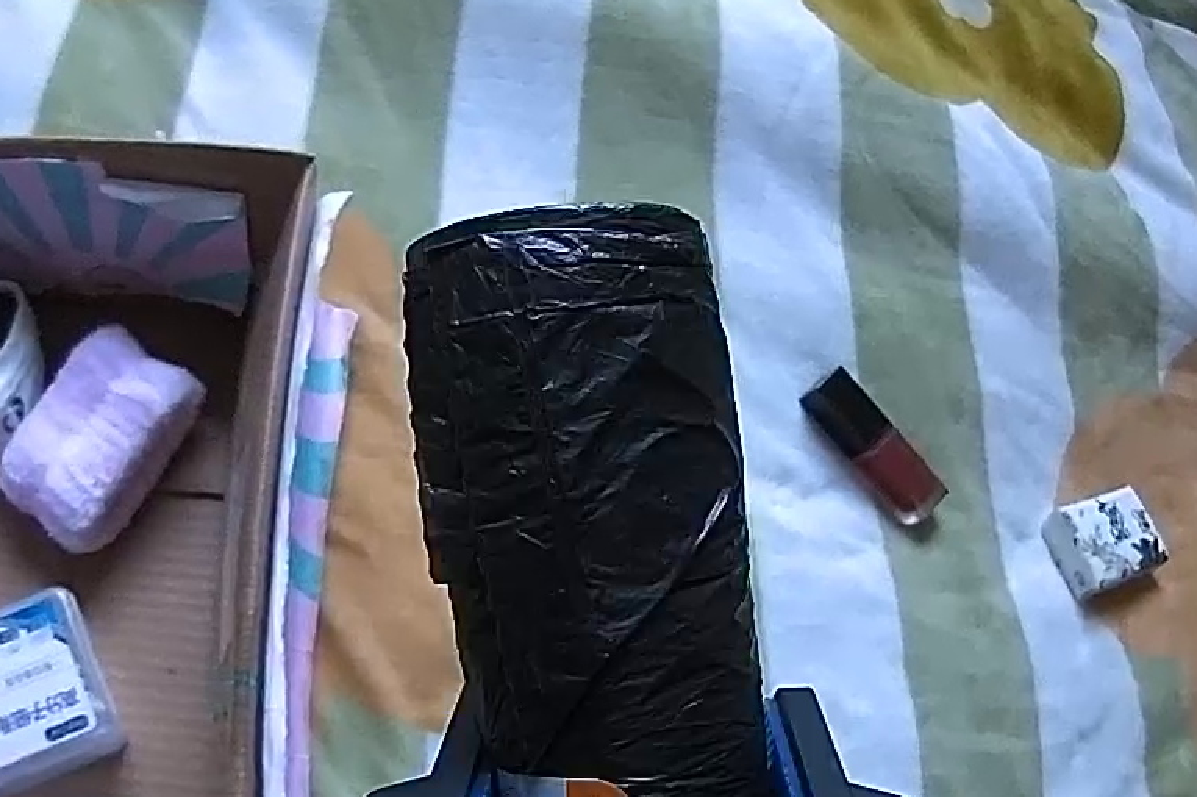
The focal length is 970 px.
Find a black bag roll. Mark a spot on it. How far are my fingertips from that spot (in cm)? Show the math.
Where the fingertips would meet: at (638, 739), depth ≈ 13.1 cm
Black bag roll: at (566, 349), depth ≈ 9.9 cm
Forward = object depth - fingertip depth = 9.9 - 13.1 = -3.2 cm
Right of the fingertips ≈ -0.7 cm
Down from the fingertips ≈ -4.9 cm
Distance = √(forward² + right² + down²) = √((-3.2)² + (-0.7)² + (-4.9)²) = 5.9 cm
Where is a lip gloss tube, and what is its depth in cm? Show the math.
Location: (844, 413)
Edge pixels: (819, 383), (930, 516)
Span in the image = √((930 - 819)² + (516 - 383)²) = 173 px
Actual span ≈ 8.5 cm
Distance = focal length · actual span / span in the image = 970 · 8.5 / 173 = 47.7 cm
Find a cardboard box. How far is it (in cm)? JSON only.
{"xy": [185, 582], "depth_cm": 35.9}
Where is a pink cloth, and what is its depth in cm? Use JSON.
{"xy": [114, 413], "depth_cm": 34.3}
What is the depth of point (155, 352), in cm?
38.4
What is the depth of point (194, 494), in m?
0.38
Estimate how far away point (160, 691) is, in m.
0.34
